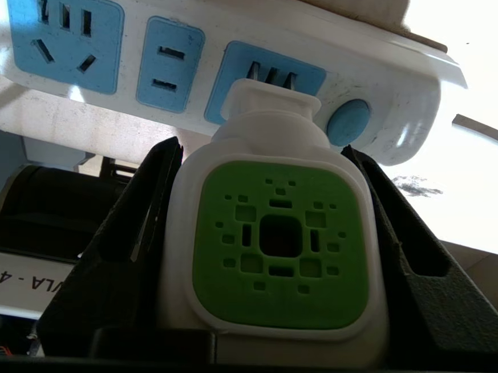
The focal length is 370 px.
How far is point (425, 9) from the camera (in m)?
0.139
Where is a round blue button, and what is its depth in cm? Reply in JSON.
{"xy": [348, 122], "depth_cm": 14.4}
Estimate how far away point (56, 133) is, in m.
0.199
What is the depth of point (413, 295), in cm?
7.3
